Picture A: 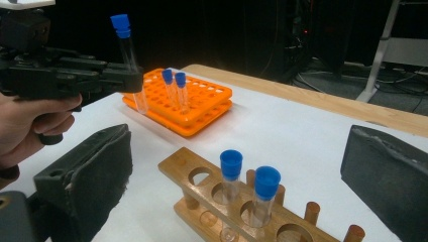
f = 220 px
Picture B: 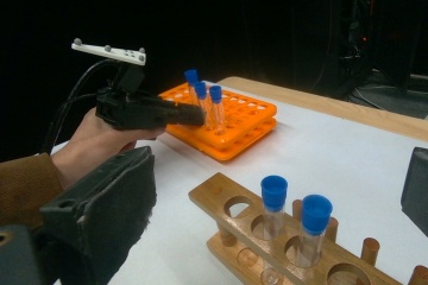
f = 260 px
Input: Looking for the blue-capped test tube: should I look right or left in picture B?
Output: right
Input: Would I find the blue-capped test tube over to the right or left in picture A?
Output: left
